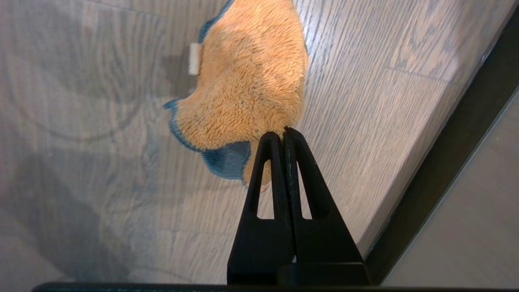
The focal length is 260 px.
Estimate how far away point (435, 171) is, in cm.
36.8
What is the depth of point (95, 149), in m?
0.324
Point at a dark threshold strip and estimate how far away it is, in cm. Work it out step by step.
Pixel: (450, 162)
Edge pixels: (436, 139), (468, 159)
Apparent size = sqrt((468 - 436)^2 + (159 - 139)^2) = 38 px
Real size: about 5.1 cm
Depth = focal length * real size / apparent size = 260 * 5.1 / 38 = 34.9 cm
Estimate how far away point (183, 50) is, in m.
0.288
